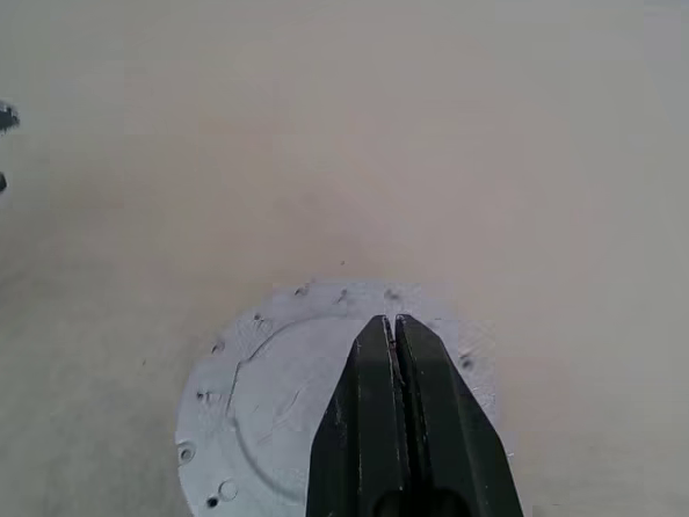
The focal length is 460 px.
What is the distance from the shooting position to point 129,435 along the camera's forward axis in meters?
0.157

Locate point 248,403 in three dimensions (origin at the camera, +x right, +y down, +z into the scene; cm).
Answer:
(-2.6, 3.9, 12.2)

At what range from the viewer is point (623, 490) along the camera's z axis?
14.6 cm

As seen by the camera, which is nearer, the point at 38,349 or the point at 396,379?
the point at 396,379

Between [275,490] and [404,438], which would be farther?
[275,490]

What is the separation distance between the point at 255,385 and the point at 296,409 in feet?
0.044

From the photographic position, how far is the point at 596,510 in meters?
0.142

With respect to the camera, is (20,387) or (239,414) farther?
(20,387)

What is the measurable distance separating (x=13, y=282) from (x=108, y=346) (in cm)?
6.6

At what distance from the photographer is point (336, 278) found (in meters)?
0.203

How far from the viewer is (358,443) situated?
0.063 m

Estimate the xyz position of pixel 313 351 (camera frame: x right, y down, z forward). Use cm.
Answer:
(-0.9, 2.7, 13.1)

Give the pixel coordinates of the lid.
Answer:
[325, 392]

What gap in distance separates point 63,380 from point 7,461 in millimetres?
31

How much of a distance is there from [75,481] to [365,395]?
0.423 ft

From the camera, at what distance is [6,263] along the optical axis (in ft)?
0.699

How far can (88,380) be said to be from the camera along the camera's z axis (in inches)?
6.76

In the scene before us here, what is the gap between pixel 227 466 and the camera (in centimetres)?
11.5
